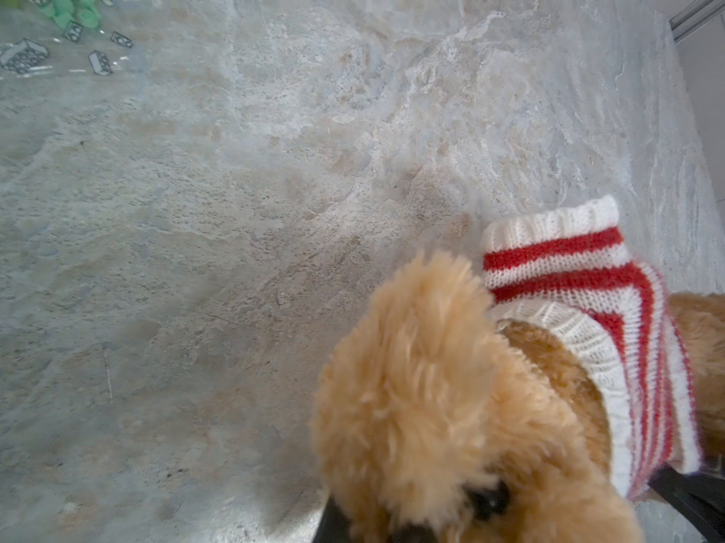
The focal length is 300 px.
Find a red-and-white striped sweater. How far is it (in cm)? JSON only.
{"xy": [567, 281], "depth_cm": 11.8}
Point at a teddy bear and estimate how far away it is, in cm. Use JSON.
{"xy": [640, 374], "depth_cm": 11.2}
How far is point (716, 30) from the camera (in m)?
0.540
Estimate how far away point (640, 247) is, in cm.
36.9
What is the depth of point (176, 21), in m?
0.183
